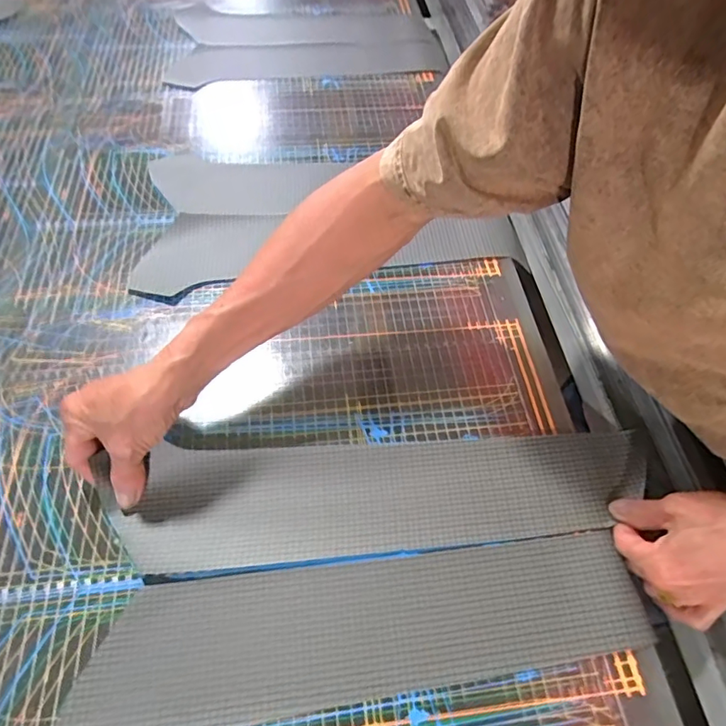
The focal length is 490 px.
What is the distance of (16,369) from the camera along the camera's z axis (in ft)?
1.486

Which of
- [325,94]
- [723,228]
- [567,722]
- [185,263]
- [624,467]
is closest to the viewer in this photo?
[723,228]

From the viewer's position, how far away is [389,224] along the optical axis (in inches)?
14.51

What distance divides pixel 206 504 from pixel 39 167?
1.593 ft

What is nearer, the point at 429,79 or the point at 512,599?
the point at 512,599

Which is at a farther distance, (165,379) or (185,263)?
(185,263)

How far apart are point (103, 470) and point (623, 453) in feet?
1.436

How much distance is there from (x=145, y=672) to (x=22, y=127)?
2.193 ft

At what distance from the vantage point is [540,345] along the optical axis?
0.493m

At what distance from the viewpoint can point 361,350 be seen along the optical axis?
47.7cm

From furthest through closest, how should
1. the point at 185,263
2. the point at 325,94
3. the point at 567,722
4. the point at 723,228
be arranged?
the point at 325,94
the point at 185,263
the point at 567,722
the point at 723,228

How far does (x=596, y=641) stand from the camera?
13.95 inches

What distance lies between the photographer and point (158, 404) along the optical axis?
13.87 inches

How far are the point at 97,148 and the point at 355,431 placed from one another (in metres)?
0.500

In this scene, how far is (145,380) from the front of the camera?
350 millimetres

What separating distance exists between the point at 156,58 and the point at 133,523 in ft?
2.195

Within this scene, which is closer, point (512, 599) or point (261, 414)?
point (512, 599)

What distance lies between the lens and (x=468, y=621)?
0.362 metres

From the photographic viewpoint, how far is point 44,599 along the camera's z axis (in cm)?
35.4

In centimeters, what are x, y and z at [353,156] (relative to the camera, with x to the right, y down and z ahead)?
(-1.2, -26.2, 62.0)

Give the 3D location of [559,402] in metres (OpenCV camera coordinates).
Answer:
(0.185, 0.037, 0.459)

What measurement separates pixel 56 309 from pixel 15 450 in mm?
151

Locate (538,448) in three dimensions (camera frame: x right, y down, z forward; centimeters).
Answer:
(15.5, 7.6, 43.0)
